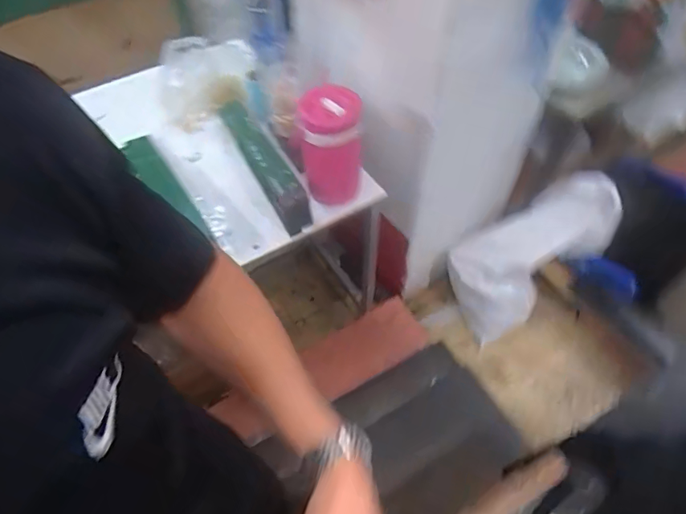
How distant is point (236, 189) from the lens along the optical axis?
4.092ft

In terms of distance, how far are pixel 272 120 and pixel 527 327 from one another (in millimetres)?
1181

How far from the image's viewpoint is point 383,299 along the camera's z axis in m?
1.823

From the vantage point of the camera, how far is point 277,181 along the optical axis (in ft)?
3.691

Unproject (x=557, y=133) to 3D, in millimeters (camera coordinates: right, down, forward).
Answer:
(670, -385, 1495)

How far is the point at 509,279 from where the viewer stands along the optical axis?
157.7 centimetres

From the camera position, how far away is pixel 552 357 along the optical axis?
5.726ft

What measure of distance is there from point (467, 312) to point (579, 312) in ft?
1.217

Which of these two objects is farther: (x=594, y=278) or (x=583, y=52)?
(x=594, y=278)

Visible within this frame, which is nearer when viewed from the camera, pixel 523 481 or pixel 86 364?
pixel 86 364

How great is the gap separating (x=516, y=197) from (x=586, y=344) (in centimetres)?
56.2

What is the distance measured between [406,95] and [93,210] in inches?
51.50

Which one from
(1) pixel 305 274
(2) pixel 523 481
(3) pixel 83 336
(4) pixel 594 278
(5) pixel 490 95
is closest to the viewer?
(3) pixel 83 336

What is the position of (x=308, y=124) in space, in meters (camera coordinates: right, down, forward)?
(-0.073, -0.279, 1.005)

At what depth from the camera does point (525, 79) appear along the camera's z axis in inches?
50.36

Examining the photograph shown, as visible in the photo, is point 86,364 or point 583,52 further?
point 583,52

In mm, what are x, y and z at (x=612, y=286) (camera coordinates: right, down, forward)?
(841, 91, 1495)

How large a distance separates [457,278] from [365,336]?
0.398m

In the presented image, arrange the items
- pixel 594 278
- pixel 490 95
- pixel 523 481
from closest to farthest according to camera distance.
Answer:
pixel 523 481 < pixel 490 95 < pixel 594 278

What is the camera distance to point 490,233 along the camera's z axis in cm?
161.8

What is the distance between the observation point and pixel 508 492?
0.532 meters

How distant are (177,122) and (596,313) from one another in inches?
56.95

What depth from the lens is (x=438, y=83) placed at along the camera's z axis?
1.337 m
